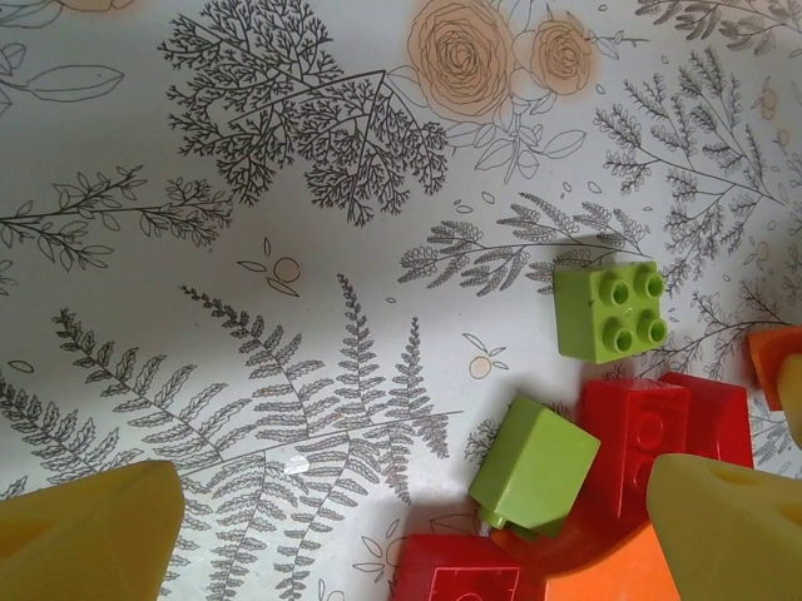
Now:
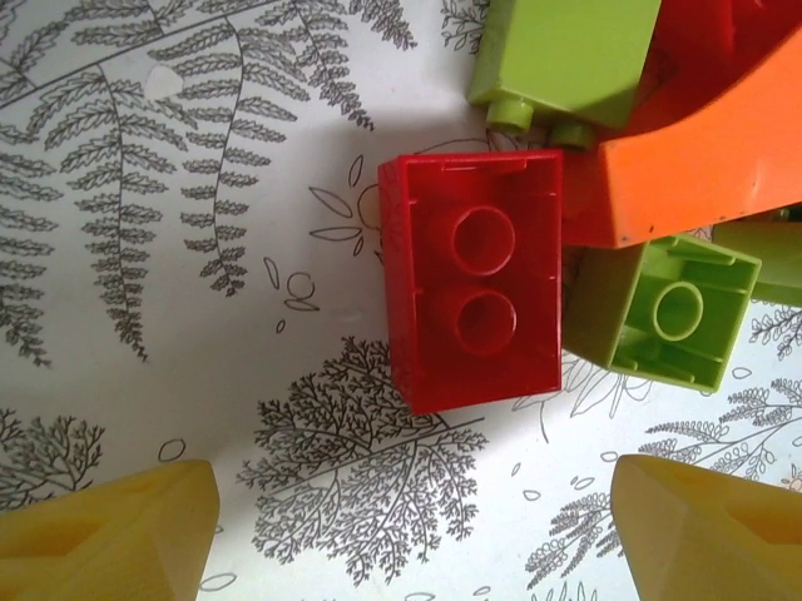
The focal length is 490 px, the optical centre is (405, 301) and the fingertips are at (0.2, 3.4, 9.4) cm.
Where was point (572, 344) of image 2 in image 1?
out of view
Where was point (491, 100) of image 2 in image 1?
[484, 507]
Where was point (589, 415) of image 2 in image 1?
out of view
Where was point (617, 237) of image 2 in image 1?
out of view
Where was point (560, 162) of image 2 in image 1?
[518, 572]
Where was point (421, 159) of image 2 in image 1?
[446, 567]
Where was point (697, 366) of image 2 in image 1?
out of view
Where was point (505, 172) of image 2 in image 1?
[487, 574]
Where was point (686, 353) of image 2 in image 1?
out of view
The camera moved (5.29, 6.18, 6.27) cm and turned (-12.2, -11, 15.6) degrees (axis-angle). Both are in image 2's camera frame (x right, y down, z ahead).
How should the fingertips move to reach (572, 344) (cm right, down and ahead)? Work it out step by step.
Match in image 1: out of view, so can't triangulate
Depth ≈ 11.6 cm
Right of the camera = (x - centre x) × depth / focal length = (572 - 405) × 11.6 / 490 = 4.0 cm
Down from the camera = (y - centre y) × depth / focal length = (344 - 301) × 11.6 / 490 = 1.0 cm
Offset = (right, down, depth) - fingertips = (4.0, 1.0, 11.6) - (0.2, 3.4, 9.4) = (3.8, -2.4, 2.2) cm
Between the fingers? no
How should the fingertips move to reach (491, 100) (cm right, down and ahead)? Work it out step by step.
Match in image 1: (484, 507)
Lens distortion: small
With the camera's turn undone = (484, 507) rotated by (12.2, 11, -15.6) degrees = (616, 361)
Parallax in y = 361 - 100 = 261 px
Pixels from centre = 361 - 301 = 60 px
Depth = (focal length × move down - pixels from centre × move ahead) / parallax = (490 × 6.18 - 60 × 6.27) / 261 = (3028.2 - 376.2) / 261 = 2652 / 261 = 10.2 cm
Right of the camera = (x - centre x) × depth / focal length = (491 - 405) × 10.2 / 490 = 1.8 cm
Down from the camera = (y - centre y) × depth / focal length = (100 - 301) × 10.2 / 490 = -4.2 cm
Offset = (right, down, depth) - fingertips = (1.8, -4.2, 10.2) - (0.2, 3.4, 9.4) = (1.6, -7.6, 0.8) cm
Between the fingers? no
